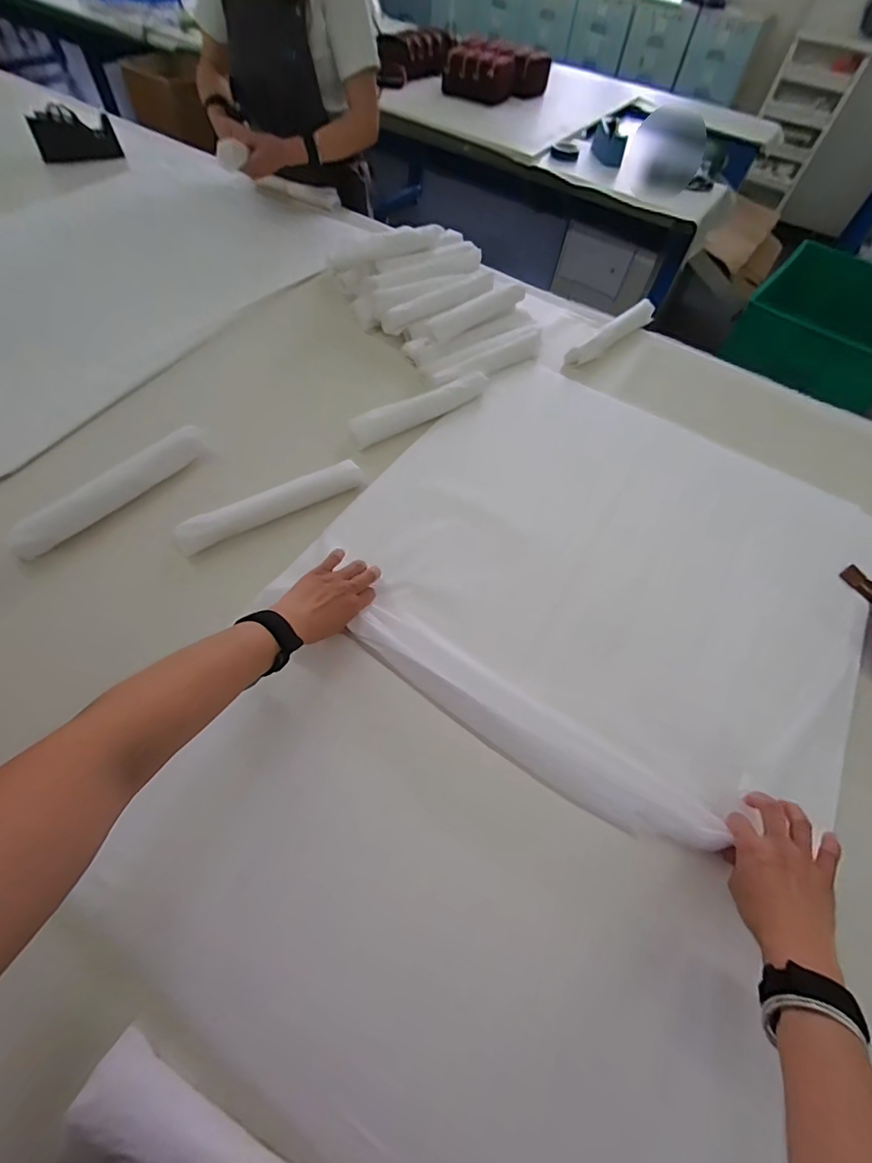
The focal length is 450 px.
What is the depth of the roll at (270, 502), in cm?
70.0
